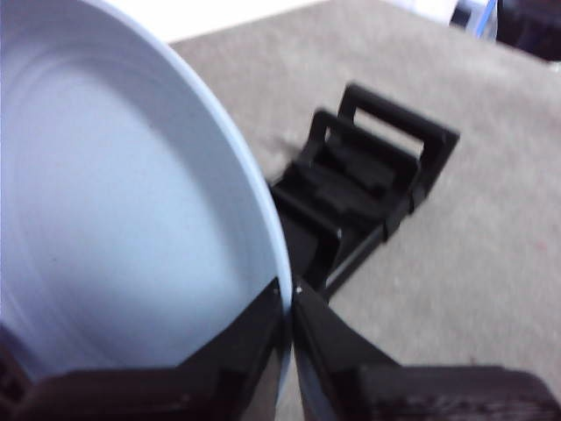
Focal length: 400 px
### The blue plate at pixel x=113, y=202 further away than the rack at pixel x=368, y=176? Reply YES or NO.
NO

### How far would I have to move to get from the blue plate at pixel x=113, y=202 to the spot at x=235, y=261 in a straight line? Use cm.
5.3 cm

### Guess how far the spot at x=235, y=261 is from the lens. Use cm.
14.4 cm

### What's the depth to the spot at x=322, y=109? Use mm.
370 mm

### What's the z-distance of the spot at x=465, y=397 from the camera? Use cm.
5.3 cm

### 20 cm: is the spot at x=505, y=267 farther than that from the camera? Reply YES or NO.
YES

